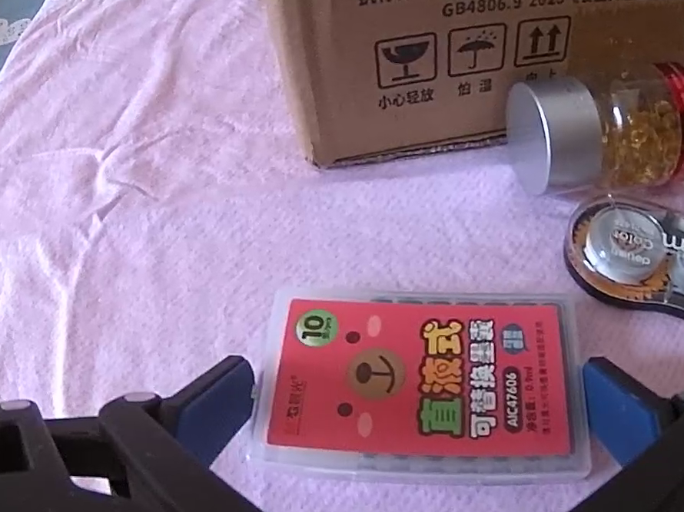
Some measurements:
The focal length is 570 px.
| the pink cloth camera depth (cm) | 19.7 |
| the red card pack long side (cm) | 8.3 |
